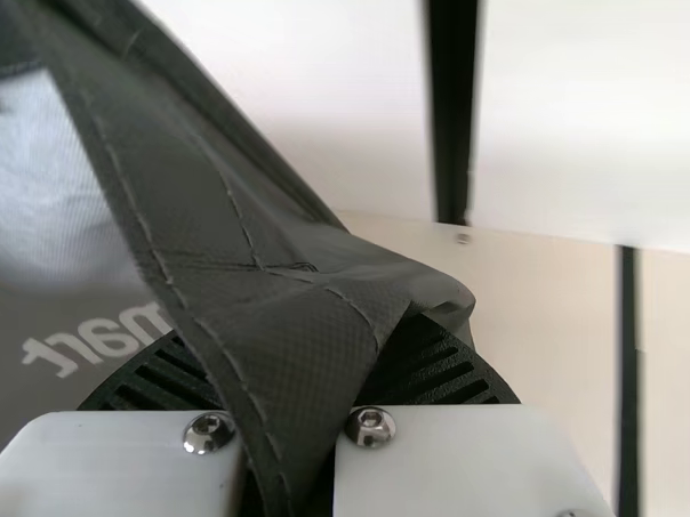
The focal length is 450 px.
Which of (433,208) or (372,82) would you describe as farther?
(433,208)

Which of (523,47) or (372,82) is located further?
(372,82)

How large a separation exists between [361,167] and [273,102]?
0.372 feet

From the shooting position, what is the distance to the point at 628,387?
397mm

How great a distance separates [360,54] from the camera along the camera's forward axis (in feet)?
1.199

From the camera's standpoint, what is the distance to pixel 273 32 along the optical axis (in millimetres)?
372

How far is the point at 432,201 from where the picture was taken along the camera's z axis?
0.501 metres

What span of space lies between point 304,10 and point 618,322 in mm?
399

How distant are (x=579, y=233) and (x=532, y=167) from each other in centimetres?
11.1

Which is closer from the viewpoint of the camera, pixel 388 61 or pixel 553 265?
pixel 388 61

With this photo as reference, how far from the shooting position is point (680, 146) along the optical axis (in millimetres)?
348

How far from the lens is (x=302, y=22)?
356mm

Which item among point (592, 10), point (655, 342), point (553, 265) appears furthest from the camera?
point (553, 265)

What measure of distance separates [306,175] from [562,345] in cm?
32.9

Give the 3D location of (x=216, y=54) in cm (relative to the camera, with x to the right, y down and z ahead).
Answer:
(-11.8, -18.7, 41.0)

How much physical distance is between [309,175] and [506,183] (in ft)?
0.724

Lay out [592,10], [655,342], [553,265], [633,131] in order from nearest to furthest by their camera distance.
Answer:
1. [592,10]
2. [633,131]
3. [655,342]
4. [553,265]

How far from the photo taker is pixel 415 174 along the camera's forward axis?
471mm

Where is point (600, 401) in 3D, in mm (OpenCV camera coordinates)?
(229, 128, 396)

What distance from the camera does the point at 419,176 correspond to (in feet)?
1.548

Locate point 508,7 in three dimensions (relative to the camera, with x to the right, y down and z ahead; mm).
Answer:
(110, -169, 298)

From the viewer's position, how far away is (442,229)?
1.717ft

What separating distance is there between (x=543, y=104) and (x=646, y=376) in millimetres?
260
